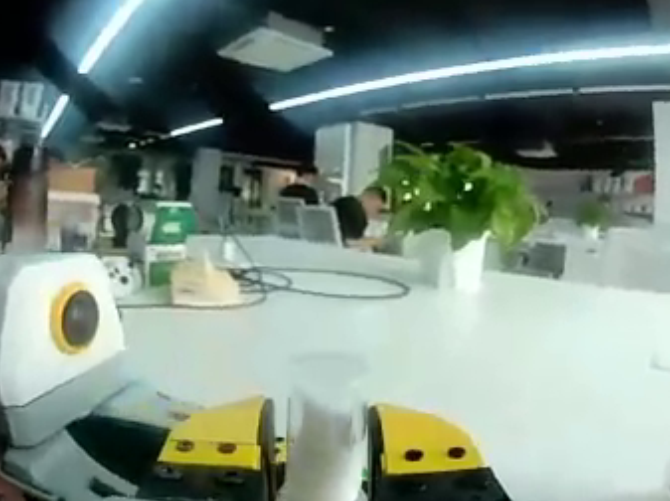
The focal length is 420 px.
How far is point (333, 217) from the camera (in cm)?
309.2
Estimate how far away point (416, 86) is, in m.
4.691
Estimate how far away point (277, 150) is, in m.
5.613
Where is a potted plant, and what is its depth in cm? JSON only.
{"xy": [458, 199], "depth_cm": 82.1}
